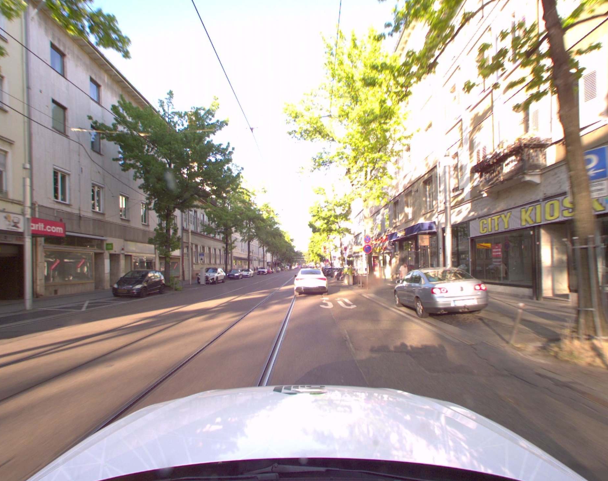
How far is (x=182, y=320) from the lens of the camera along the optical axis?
9.55 m

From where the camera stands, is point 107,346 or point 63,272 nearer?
point 107,346

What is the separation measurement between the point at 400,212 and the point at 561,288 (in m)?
18.0

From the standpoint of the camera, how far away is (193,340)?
662 centimetres

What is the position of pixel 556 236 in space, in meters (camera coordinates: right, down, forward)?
(8.86, -0.11, 11.42)

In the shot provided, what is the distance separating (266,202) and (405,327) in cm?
5111

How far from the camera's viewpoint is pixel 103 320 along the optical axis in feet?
32.9

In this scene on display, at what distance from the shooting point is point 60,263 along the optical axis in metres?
18.3

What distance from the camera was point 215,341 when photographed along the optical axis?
21.5 feet

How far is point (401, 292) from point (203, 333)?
738 centimetres

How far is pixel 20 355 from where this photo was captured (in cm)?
588

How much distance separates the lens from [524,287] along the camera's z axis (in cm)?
1232

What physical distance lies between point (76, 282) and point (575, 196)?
78.9 feet

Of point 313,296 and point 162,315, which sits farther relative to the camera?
point 313,296

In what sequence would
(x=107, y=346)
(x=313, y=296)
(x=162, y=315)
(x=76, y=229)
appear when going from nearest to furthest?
(x=107, y=346) < (x=162, y=315) < (x=313, y=296) < (x=76, y=229)

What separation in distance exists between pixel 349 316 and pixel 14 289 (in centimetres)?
1739

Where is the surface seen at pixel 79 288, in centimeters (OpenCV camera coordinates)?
(-1438, 305, 1974)

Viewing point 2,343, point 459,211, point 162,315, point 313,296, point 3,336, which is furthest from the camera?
point 459,211

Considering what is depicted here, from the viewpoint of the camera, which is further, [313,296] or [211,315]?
[313,296]

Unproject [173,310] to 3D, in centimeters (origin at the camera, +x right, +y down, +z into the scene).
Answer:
(-500, 268, 1186)

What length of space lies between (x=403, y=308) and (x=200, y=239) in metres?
36.9

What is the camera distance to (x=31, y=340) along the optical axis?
7.26 meters

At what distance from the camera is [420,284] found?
953 cm
